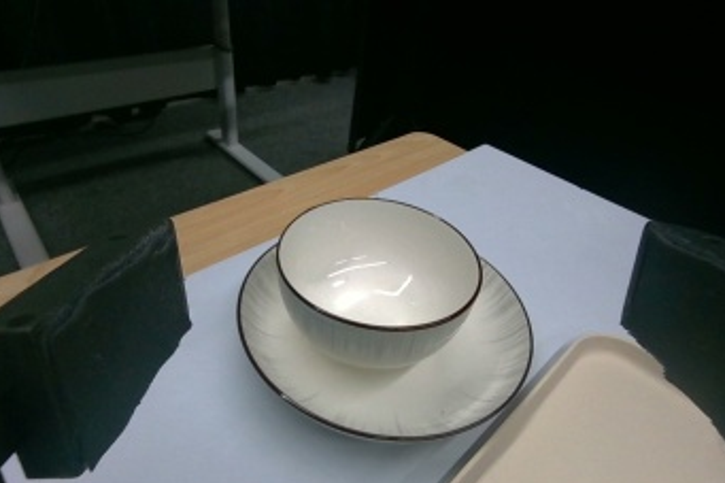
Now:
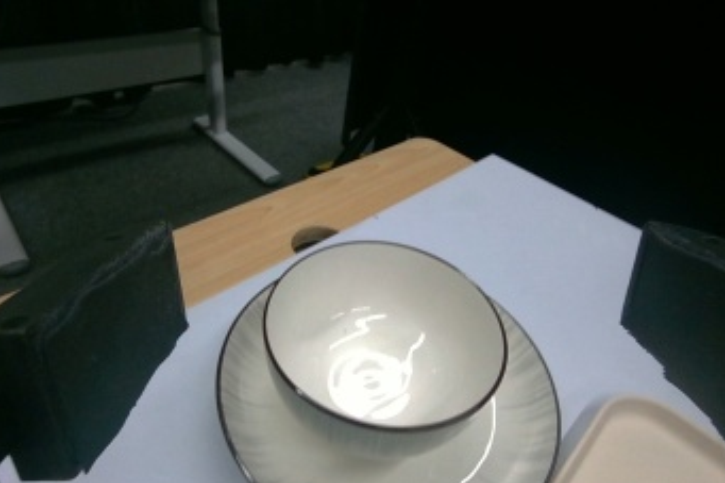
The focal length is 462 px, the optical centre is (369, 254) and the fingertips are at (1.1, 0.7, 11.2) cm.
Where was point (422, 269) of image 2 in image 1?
[411, 219]
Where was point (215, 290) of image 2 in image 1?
[234, 252]
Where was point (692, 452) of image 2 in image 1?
[656, 383]
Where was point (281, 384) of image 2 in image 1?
[295, 303]
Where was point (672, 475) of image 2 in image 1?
[636, 400]
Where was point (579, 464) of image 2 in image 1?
[552, 389]
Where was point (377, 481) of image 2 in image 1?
[372, 394]
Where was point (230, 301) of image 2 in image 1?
[247, 258]
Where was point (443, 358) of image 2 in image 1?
[430, 295]
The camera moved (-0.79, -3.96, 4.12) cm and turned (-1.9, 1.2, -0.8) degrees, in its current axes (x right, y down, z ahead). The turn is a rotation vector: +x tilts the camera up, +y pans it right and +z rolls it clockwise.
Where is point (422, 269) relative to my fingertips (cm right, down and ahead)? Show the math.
Same point in image 1: (411, 219)
Lens distortion: small
Without the rotation = (411, 219) rotated by (1.9, -1.2, 0.8) degrees = (402, 204)
Disparity in y = 204 - 269 = -65 px
Pixels from centre = 204 - 254 = -50 px
Depth = (focal length * move down - pixels from centre * move ahead) / disparity = (462 * (-3.96) - (-50) * 4.12) / (-65) = (-1829.52 - (-206)) / (-65) = -1623.52 / (-65) = 25.0 cm
Right of the camera = (x - centre x) * depth / focal length = (422 - 369) * 25.0 / 462 = 2.9 cm
Down from the camera = (y - centre y) * depth / focal length = (269 - 254) * 25.0 / 462 = 0.8 cm
From the fingertips = (right, down, depth) - fingertips = (2.9, 0.8, 25.0) - (1.1, 0.7, 11.2) = (1.8, 0.1, 13.8) cm
Between the fingers? no
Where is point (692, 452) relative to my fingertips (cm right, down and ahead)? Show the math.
Same point in image 1: (656, 383)
Lens distortion: small
Without the rotation = (656, 383) rotated by (1.9, -1.2, 0.8) degrees = (639, 369)
Disparity in y = 369 - 452 = -83 px
Pixels from centre = 369 - 254 = 115 px
Depth = (focal length * move down - pixels from centre * move ahead) / disparity = (462 * (-3.96) - 115 * 4.12) / (-83) = (-1829.52 - 473.8) / (-83) = -2303.32 / (-83) = 27.8 cm
Right of the camera: about 19.7 cm
Down from the camera: about 12.0 cm
From the fingertips = (right, down, depth) - fingertips = (19.7, 12.0, 27.8) - (1.1, 0.7, 11.2) = (18.6, 11.3, 16.6) cm
Between the fingers? no
